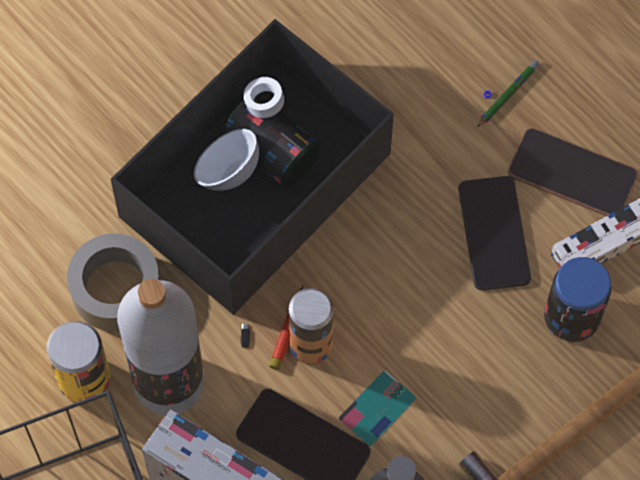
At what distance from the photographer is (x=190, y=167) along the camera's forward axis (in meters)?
2.674

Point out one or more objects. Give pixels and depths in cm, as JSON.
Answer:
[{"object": "phone", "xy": [572, 172], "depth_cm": 266.8}, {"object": "card", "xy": [377, 408], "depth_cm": 255.3}]

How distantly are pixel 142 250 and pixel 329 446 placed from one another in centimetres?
33.8

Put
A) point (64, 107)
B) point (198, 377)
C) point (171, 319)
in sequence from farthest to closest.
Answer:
point (64, 107)
point (198, 377)
point (171, 319)

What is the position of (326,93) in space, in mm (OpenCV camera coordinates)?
(8, -189, 2678)

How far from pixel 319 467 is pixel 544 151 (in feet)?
1.686

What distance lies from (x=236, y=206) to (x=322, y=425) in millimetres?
314

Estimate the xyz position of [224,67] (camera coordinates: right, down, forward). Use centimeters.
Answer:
(-12.6, -22.8, 273.3)

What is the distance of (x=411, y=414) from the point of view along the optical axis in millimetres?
2551

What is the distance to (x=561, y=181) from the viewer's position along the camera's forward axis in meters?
2.663

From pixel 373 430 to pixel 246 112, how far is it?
1.423 feet

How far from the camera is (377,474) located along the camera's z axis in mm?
2318

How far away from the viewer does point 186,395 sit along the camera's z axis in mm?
2503

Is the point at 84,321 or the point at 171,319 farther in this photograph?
the point at 84,321

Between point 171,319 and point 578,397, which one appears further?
point 578,397

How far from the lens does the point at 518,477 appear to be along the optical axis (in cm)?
249.5

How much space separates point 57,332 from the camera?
2.461 meters

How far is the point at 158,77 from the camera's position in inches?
107.35
